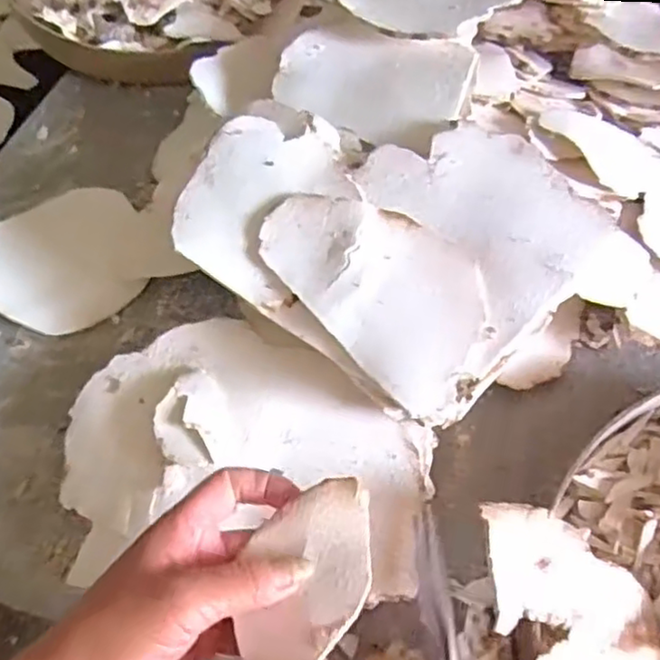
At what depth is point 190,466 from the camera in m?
0.38

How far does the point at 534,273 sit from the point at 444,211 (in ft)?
0.22

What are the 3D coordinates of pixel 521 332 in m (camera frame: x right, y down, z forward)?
(0.106, 0.001, 0.368)

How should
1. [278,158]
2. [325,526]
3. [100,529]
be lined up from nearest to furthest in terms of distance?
1. [325,526]
2. [100,529]
3. [278,158]

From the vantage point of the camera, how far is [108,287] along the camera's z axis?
1.595ft

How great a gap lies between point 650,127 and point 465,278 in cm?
25.8

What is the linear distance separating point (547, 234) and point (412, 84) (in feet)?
0.54

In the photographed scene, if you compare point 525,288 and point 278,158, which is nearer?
point 525,288

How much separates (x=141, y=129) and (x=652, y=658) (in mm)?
533

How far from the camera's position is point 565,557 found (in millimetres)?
334

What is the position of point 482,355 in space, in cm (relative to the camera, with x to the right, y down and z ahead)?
(8.3, 1.4, 36.2)

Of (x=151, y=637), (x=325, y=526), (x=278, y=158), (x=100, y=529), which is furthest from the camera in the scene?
(x=278, y=158)

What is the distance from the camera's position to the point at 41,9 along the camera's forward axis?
1.992 feet

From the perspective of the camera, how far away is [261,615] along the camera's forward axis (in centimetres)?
29.3

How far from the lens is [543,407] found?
436mm

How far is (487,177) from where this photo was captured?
0.41 metres

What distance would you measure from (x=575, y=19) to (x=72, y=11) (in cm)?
44.8

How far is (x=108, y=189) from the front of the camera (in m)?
0.53

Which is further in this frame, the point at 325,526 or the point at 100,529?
the point at 100,529

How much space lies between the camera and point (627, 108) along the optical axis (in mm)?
543

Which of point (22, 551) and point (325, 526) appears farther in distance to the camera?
point (22, 551)

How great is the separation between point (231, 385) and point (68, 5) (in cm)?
41.9

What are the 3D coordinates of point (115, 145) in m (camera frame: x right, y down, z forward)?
(-0.185, -0.160, 0.573)
